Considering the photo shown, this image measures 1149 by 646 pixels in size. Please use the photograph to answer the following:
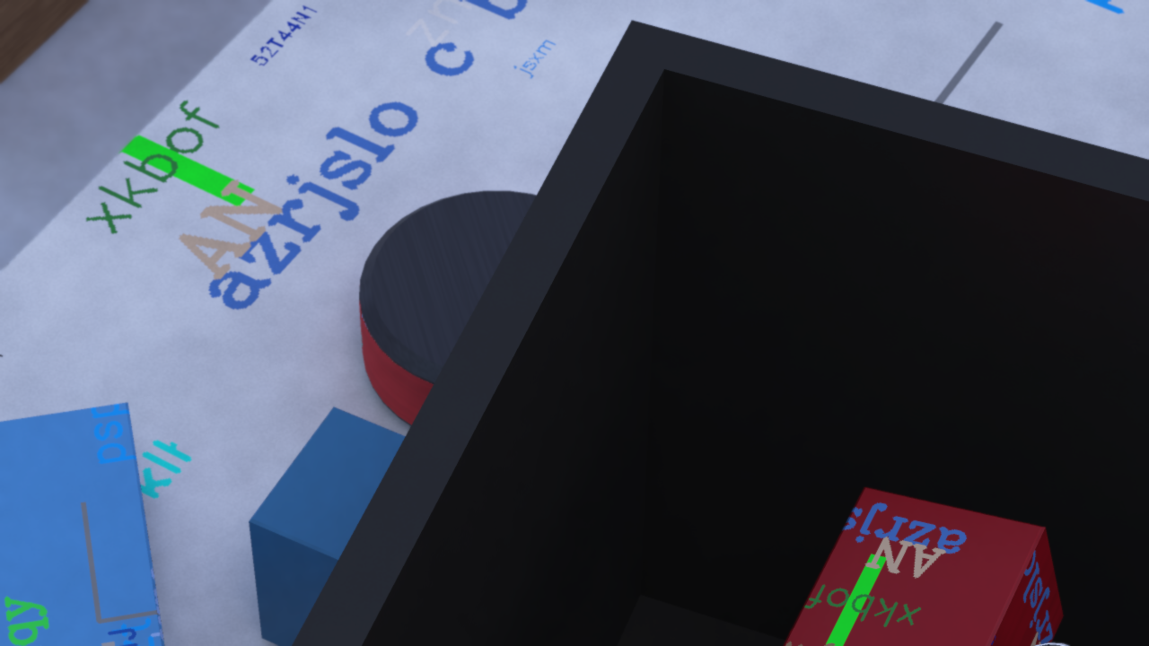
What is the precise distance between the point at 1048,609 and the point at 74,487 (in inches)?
11.80

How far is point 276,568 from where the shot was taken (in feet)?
2.875

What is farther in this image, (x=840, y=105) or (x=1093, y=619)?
(x=1093, y=619)

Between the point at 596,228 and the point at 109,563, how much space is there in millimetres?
219

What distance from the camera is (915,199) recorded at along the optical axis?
2.477ft

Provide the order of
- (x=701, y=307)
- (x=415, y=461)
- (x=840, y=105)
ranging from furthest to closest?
1. (x=701, y=307)
2. (x=840, y=105)
3. (x=415, y=461)

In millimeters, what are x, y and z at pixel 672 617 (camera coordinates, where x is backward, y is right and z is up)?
(-912, 29, -87)

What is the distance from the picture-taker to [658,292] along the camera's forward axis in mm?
815

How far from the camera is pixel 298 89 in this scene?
3.483 ft

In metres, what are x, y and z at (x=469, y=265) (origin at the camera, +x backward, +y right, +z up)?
(-0.961, -0.033, 0.018)

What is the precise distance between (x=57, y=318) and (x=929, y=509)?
0.354m

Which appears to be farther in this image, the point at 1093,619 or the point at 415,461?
the point at 1093,619

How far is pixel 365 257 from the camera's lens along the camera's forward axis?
1.010 meters

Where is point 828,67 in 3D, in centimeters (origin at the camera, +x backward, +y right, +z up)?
(-107.1, 8.9, 8.9)

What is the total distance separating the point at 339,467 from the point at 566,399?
0.141 metres

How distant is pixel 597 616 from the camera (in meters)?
0.865

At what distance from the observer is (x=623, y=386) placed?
0.812m

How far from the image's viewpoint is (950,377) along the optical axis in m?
0.797

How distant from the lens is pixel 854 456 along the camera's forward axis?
0.834m

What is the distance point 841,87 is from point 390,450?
200mm

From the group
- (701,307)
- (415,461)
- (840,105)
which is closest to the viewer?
(415,461)
